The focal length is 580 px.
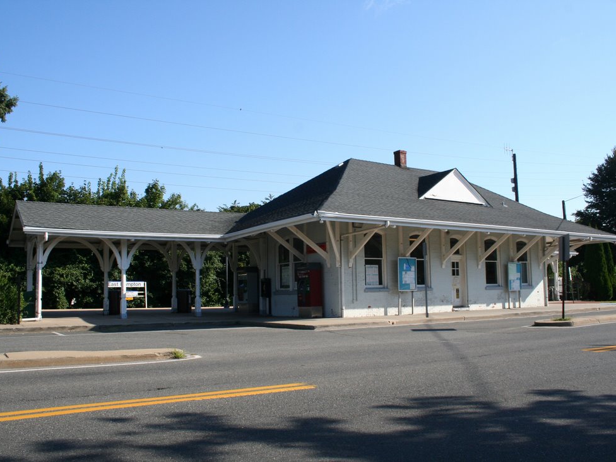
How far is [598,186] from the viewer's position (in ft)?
168

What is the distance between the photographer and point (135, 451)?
4803 millimetres

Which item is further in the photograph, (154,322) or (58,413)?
(154,322)

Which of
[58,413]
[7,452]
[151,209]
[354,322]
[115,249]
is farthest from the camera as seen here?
[151,209]

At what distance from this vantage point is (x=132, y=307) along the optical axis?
3449 centimetres

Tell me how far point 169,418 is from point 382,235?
643 inches

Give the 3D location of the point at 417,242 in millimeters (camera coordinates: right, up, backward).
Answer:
(3951, -423, -21114)

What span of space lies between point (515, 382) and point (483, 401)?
1389mm

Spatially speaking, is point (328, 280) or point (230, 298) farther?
point (230, 298)

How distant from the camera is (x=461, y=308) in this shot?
77.7ft

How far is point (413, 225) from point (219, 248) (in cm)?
1115

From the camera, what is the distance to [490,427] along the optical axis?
562cm

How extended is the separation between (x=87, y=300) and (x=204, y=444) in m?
31.0

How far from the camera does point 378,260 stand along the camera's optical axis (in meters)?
21.6

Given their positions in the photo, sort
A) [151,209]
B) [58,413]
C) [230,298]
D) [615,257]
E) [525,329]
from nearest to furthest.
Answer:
[58,413], [525,329], [151,209], [230,298], [615,257]

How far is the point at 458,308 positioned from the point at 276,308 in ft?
24.2

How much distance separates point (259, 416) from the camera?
19.7 feet

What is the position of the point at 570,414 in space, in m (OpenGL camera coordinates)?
(2.73, -1.91, -6.08)

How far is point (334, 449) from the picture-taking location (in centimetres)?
488

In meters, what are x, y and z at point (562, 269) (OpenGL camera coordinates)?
(18.58, -2.84, -42.80)

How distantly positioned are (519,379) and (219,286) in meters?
32.0

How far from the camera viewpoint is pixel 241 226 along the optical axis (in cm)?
2442

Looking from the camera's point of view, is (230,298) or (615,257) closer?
(230,298)
